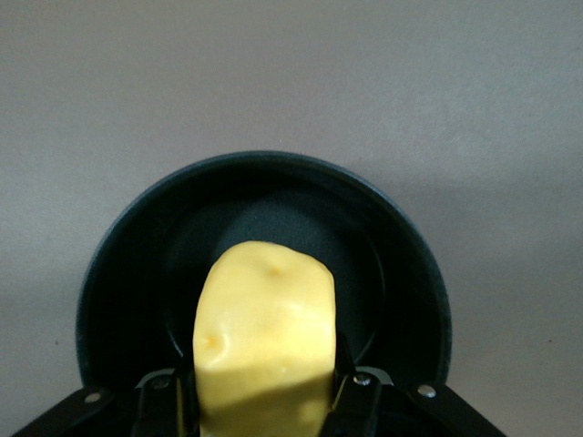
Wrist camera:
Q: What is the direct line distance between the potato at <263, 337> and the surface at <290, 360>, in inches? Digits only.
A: 0.5
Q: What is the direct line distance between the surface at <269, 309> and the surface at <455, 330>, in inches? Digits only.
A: 7.0
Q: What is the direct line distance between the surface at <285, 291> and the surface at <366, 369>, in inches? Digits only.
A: 3.3
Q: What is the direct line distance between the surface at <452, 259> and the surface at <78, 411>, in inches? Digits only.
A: 8.8
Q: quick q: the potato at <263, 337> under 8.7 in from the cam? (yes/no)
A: yes
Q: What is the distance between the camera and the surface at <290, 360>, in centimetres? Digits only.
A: 12.0
